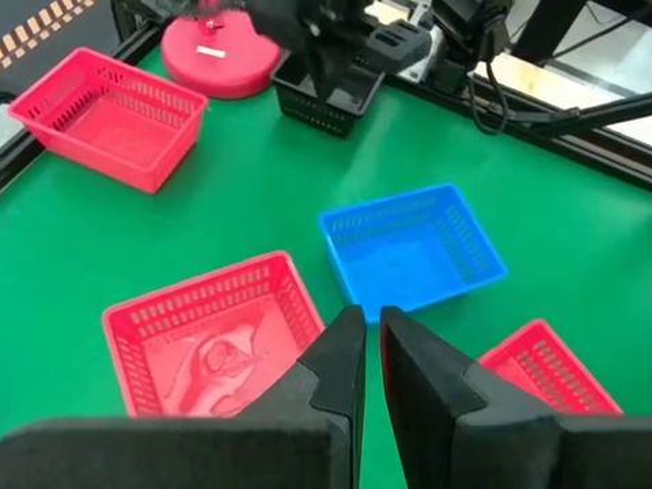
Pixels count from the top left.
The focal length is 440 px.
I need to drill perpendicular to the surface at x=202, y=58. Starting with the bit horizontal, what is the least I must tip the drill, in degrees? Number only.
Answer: 86
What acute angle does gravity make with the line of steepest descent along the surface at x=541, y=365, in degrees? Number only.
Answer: 14
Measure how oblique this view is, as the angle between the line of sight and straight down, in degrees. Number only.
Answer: 31
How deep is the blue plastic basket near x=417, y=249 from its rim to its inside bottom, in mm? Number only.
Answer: 55
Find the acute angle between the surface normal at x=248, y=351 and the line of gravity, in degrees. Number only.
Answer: 0
